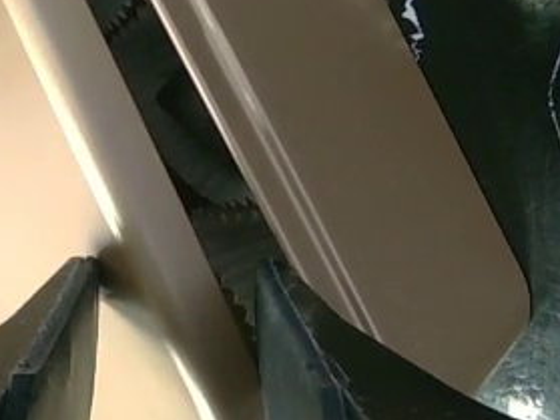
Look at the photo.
In the real scene, the spot at pixel (165, 368) and the spot at pixel (382, 370) are separated by 6.1 centimetres, point to point.
The camera is separated from the spot at pixel (245, 45) by 14.2 centimetres.
The z-distance from the camera to the spot at pixel (284, 234) is 14.2 centimetres.
